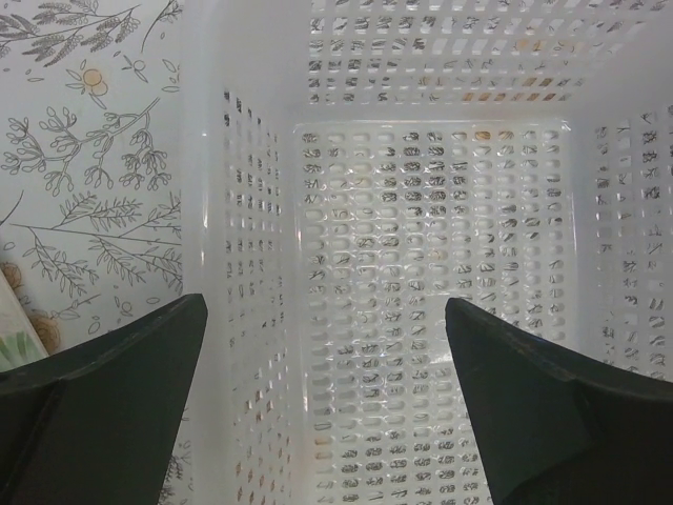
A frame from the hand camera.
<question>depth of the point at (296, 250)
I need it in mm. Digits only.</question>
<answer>262</answer>
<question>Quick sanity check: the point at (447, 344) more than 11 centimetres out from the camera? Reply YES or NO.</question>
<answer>YES</answer>
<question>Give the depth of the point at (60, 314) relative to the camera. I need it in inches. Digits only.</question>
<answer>9.9</answer>
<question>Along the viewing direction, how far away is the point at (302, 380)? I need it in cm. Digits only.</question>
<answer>26.2</answer>
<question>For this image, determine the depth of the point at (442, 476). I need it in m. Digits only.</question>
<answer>0.270</answer>
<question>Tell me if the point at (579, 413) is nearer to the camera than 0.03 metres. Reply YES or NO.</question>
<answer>NO</answer>
